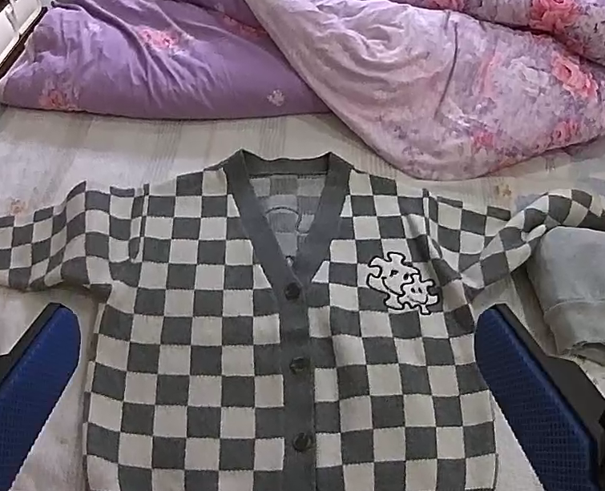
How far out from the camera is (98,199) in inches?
31.17

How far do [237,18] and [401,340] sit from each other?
81.3cm

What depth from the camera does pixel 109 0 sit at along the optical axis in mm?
1109

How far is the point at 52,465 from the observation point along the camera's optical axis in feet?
1.866

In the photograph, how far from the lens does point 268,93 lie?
38.05 inches

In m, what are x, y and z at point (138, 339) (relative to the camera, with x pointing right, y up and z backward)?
(-0.238, -0.143, -0.684)

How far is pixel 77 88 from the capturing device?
96.2 cm

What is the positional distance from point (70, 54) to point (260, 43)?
0.451 metres

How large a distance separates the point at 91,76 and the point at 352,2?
0.622 m

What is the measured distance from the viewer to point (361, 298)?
73.4 centimetres

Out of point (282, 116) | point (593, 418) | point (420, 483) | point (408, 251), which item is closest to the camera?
point (593, 418)

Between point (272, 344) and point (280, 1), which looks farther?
point (280, 1)

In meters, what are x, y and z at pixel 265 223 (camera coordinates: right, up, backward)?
(-0.062, 0.037, -0.827)

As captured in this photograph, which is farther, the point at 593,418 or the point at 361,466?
the point at 361,466

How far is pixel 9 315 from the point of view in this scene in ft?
2.282

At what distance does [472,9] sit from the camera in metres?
0.973

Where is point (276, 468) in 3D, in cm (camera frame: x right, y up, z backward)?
(-3.1, -28.8, -58.2)

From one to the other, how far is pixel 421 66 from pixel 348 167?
266 millimetres

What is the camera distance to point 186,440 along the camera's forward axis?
60.4 centimetres

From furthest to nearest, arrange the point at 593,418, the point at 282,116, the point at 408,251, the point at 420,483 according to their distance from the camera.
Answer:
the point at 282,116
the point at 408,251
the point at 420,483
the point at 593,418

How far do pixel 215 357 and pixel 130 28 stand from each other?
32.62 inches

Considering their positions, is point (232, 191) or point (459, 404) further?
point (232, 191)

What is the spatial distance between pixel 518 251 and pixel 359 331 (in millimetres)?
283
